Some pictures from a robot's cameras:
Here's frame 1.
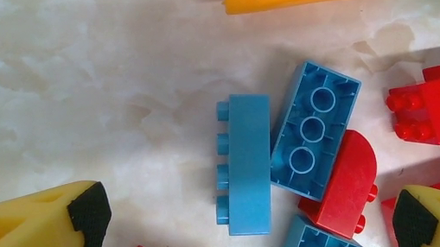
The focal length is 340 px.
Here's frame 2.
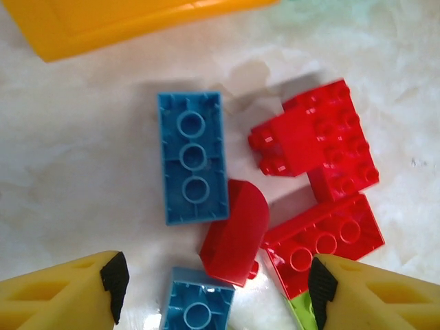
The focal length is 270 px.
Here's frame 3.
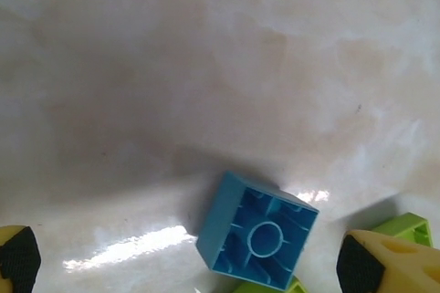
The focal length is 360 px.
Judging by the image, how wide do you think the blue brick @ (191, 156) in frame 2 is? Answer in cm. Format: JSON {"result_cm": 3.0}
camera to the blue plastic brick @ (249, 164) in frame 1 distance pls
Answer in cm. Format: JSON {"result_cm": 15.4}
